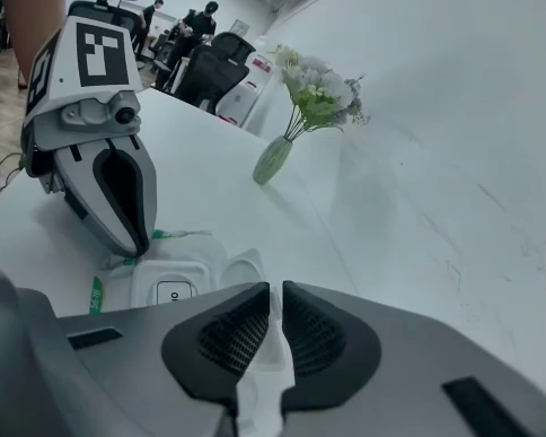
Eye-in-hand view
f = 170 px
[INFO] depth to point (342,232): 43.7cm
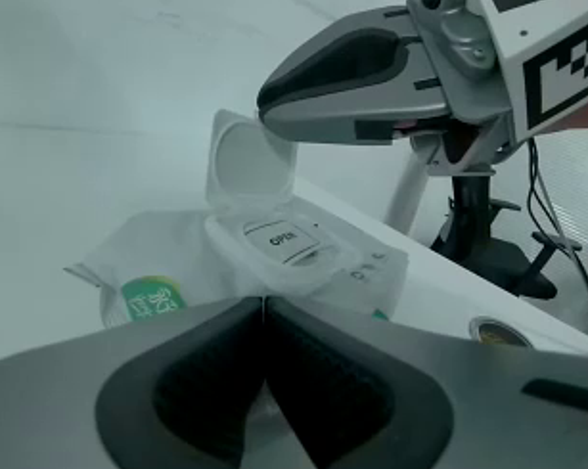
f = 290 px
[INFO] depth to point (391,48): 15.3cm
